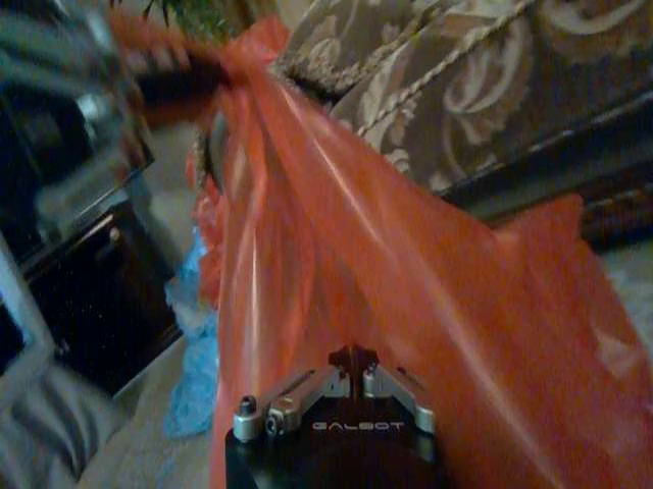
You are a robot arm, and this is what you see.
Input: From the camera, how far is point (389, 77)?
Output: About 63 cm.
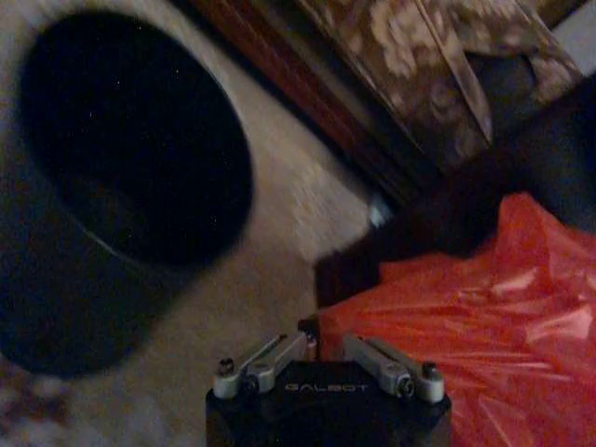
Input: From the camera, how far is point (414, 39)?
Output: About 73 cm.
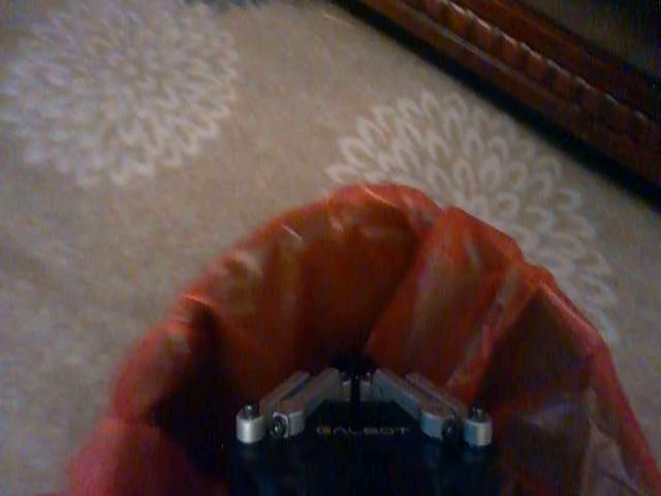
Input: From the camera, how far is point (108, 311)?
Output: About 39 cm.
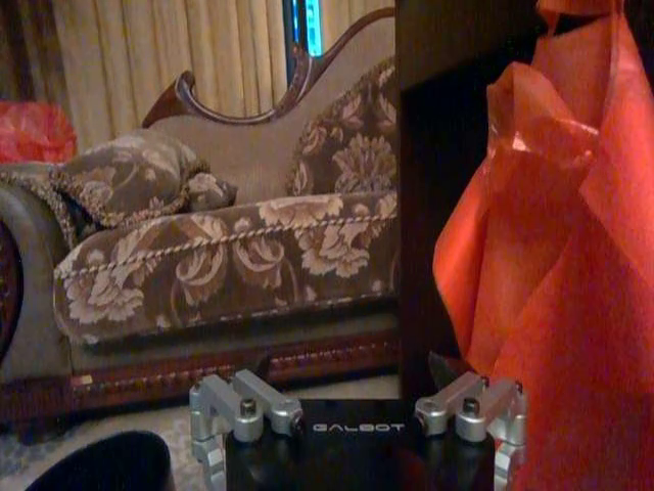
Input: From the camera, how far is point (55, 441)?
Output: About 100 cm.
